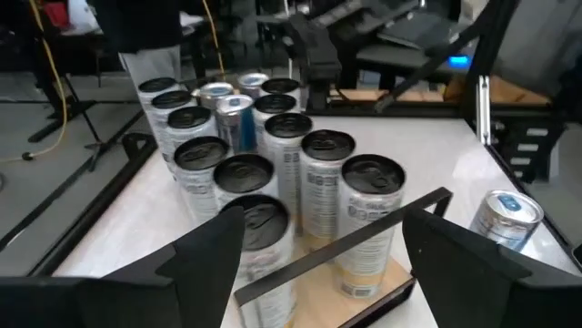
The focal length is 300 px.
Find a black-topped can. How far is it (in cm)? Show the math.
Location: (205, 150)
Opposite edges: (190, 210), (206, 137)
Apparent span = √((206 - 190)² + (210 - 137)²) = 75 px
Real span ≈ 7.9 cm
Distance from the camera = focal length · real span / apparent span = 300 · 7.9 / 75 = 31.6 cm
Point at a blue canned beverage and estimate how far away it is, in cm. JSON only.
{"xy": [235, 123], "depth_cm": 41.5}
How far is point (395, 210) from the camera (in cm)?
24.1
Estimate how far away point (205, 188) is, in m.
0.279
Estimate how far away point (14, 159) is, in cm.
205.6
